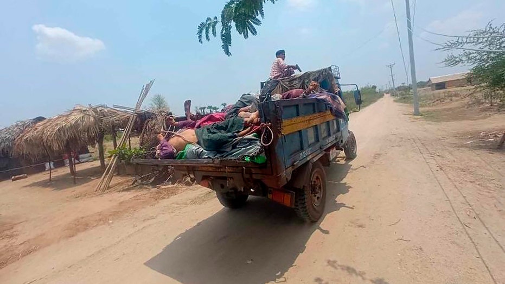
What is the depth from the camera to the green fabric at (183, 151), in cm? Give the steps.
Opposite edges: (175, 159), (192, 144)
True size across the line of sight ~ 29.4 cm
Apparent size = sqrt((192 - 175)**2 + (159 - 144)**2) = 23 px
Focal length ~ 270 px
Distance = focal length * true size / apparent size = 270 * 29.4 / 23 = 345.1 cm
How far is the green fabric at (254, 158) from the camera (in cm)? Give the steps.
Opposite edges: (244, 160), (266, 157)
True size across the line of sight ~ 23.8 cm
Apparent size = sqrt((266 - 244)**2 + (160 - 157)**2) = 22 px
Distance = focal length * true size / apparent size = 270 * 23.8 / 22 = 292.1 cm
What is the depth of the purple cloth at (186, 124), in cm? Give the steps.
Opposite edges: (174, 123), (195, 123)
True size across the line of sight ~ 36.1 cm
Apparent size = 195 - 174 = 21 px
Distance = focal length * true size / apparent size = 270 * 36.1 / 21 = 464.1 cm
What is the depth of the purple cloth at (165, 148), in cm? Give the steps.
Opposite edges: (164, 138), (164, 159)
True size across the line of sight ~ 27.3 cm
Apparent size = 159 - 138 = 21 px
Distance = focal length * true size / apparent size = 270 * 27.3 / 21 = 351.0 cm
